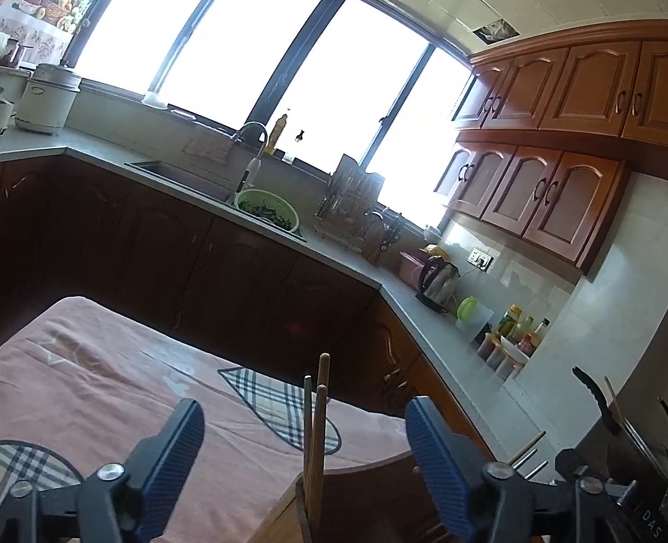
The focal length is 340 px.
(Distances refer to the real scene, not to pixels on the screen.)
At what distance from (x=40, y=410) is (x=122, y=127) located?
1.684m

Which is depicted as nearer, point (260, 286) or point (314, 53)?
point (260, 286)

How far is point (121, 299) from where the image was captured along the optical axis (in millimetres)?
1156

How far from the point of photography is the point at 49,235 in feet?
3.386

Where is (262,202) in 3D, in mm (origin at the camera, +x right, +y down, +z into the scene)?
(-300, -296, 1490)

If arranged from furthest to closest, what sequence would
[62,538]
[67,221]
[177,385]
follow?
[67,221], [177,385], [62,538]

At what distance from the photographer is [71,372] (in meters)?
0.272

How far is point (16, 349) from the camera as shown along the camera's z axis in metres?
0.246

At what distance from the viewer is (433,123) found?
6.229 feet

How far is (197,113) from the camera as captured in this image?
1.623 m

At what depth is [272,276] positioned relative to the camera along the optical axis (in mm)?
1222

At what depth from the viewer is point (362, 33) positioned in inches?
65.80

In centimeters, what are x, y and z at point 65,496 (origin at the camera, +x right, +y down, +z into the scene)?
(-6.0, 5.0, 5.1)

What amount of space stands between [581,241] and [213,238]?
129.1 centimetres

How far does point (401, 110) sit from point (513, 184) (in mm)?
748

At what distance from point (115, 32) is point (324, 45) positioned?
1205 mm

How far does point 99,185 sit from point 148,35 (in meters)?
1.153

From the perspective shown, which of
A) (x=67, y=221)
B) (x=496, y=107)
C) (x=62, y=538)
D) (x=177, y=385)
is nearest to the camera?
(x=62, y=538)

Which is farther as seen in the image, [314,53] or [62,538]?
[314,53]

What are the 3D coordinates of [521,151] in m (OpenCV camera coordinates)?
(0.907, -0.591, 1.481)

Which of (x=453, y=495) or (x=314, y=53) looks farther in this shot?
(x=314, y=53)

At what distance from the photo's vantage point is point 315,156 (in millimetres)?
1800

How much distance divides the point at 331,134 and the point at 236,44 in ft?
2.370
